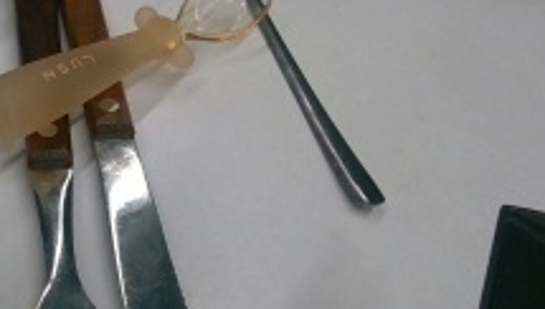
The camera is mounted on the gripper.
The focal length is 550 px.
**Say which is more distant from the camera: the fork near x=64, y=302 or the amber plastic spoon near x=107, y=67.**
the amber plastic spoon

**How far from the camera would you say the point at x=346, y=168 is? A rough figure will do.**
19cm

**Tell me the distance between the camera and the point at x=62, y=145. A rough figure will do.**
15cm

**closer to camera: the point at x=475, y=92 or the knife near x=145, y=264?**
the knife near x=145, y=264

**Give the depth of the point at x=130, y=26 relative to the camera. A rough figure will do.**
22cm

